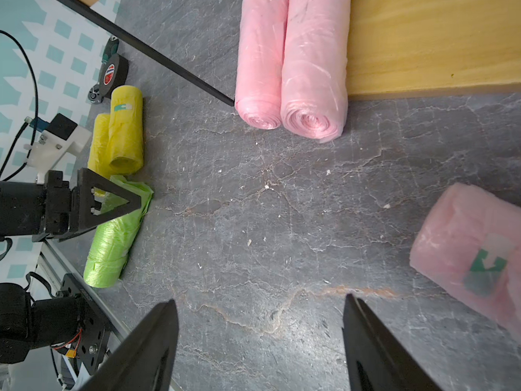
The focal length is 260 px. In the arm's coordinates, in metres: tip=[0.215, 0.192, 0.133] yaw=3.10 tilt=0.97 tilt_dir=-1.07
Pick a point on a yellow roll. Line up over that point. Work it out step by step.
Yellow roll: pixel (128, 134)
Where the gripper would land: (360, 296)
Offset right in the picture ≈ -0.319 m
Offset up in the picture ≈ 0.199 m
Picture right, in the arm's axes = (cos(yaw), sin(yaw)) = (cos(3.10), sin(3.10)) = (-0.999, 0.042)
Picture up, in the arm's axes = (-sin(yaw), cos(yaw)) = (-0.042, -0.999)
Move = offset right × picture right + offset up × picture up = -0.319 × (-0.999, 0.042) + 0.199 × (-0.042, -0.999) = (0.310, -0.212) m
Goal = tip + move = (0.215, 0.192) + (0.310, -0.212) = (0.525, -0.020) m
Length of the move = √(0.310² + (-0.212)²) = 0.376 m
Already lined up (within 0.02 m)? 0.376 ≥ 0.02, so no
